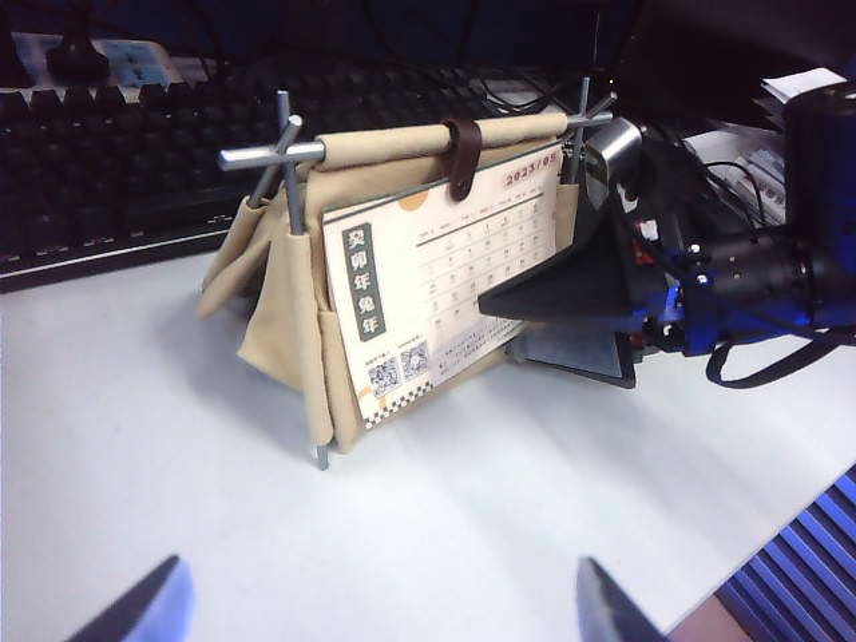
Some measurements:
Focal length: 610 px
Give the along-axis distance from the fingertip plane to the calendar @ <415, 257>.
about 22.2 cm
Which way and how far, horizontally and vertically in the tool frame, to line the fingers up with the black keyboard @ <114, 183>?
left by 19.4 cm, down by 2.8 cm
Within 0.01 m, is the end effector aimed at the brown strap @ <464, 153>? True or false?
false
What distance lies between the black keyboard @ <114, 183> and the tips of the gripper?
about 36.2 cm
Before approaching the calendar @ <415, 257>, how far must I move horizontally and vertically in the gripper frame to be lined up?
left by 0.5 cm, down by 4.2 cm
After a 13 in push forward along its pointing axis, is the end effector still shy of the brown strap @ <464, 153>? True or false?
false
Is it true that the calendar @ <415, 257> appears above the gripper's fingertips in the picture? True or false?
true
